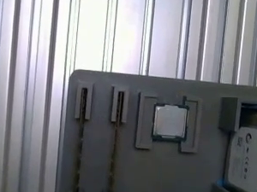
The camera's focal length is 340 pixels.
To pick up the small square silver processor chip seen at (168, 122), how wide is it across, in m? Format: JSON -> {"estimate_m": 0.033}
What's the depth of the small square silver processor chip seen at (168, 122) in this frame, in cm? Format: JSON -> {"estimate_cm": 34.1}
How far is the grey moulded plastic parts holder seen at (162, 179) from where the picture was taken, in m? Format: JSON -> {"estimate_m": 0.356}
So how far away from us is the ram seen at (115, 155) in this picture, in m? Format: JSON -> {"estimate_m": 0.352}
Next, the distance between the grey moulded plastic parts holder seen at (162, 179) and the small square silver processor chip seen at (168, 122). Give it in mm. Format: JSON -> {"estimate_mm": 62}
